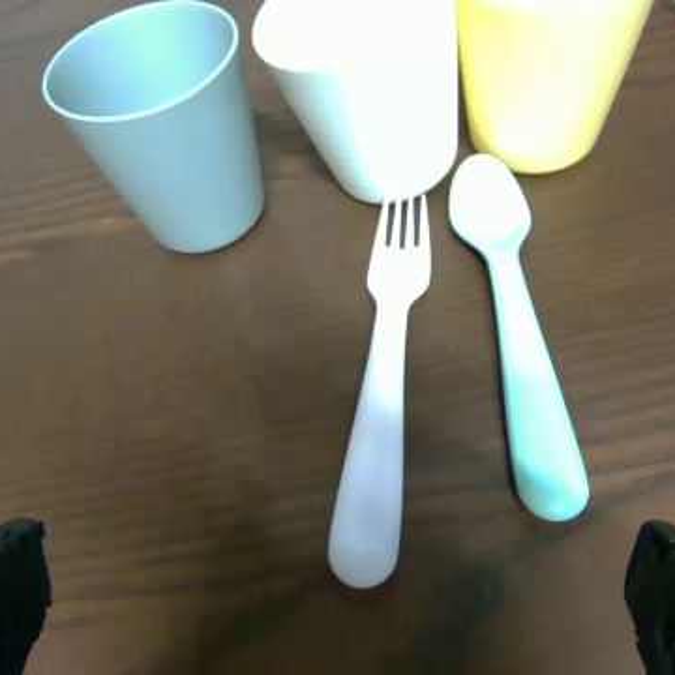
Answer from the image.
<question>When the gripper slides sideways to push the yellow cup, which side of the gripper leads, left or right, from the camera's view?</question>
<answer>Right</answer>
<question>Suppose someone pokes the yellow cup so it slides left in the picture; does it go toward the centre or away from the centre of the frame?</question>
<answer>Toward the centre</answer>
